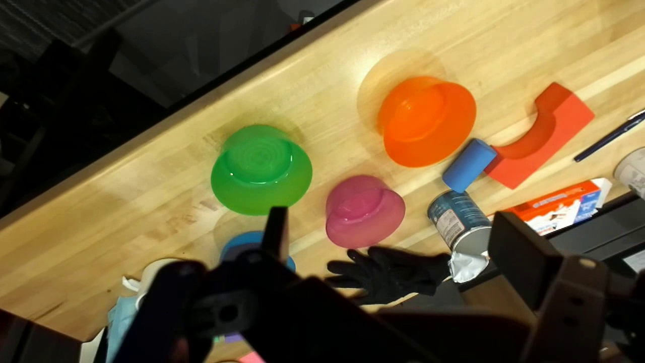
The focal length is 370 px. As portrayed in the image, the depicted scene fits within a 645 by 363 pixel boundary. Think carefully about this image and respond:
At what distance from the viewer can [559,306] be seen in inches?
3.44

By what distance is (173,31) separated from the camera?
1232 millimetres

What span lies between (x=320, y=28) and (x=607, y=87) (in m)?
0.442

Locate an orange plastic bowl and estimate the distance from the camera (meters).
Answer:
(428,121), 0.491 meters

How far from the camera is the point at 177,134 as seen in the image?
0.420m

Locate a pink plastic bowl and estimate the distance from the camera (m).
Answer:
[365, 212], 0.532 m

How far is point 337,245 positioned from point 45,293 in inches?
16.75

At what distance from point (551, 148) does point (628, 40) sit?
16.6 cm

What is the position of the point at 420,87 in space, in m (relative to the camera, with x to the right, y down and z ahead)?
(0.113, -0.109, 0.428)

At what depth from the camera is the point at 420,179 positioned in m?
0.559

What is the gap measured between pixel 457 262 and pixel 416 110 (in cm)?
24.2

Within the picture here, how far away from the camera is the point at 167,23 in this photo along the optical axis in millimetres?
1213

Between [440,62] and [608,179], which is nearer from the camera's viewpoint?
[440,62]

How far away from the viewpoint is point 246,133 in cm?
42.2

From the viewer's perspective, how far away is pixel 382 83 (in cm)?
44.4

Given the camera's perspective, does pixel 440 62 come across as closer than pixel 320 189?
Yes

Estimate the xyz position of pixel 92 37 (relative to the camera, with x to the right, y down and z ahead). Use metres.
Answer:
(-0.735, -0.461, 1.180)

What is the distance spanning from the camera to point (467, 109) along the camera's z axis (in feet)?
1.454

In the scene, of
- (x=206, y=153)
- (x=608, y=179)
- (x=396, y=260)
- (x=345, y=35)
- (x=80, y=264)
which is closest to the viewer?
(x=345, y=35)
